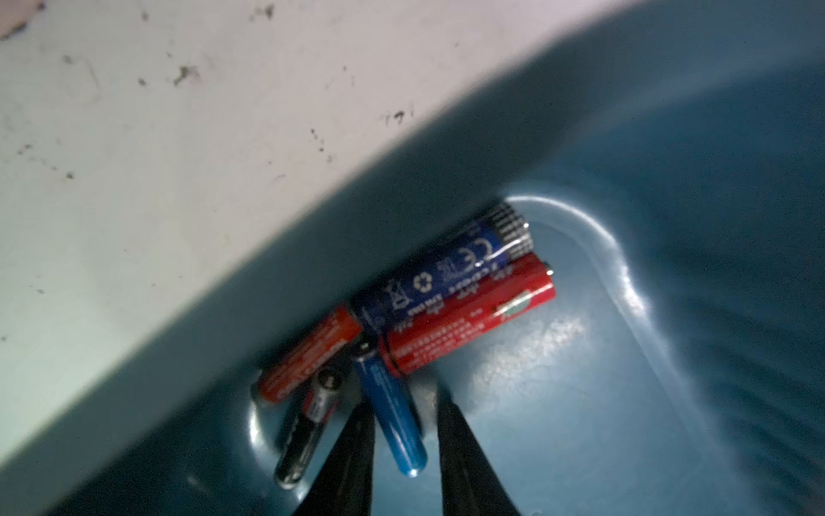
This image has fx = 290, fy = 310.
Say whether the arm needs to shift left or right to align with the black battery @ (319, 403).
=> Left.
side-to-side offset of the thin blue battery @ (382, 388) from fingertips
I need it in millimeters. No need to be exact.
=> Left by 8 mm.
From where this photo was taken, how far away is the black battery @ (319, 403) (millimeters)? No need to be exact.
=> 87 mm.
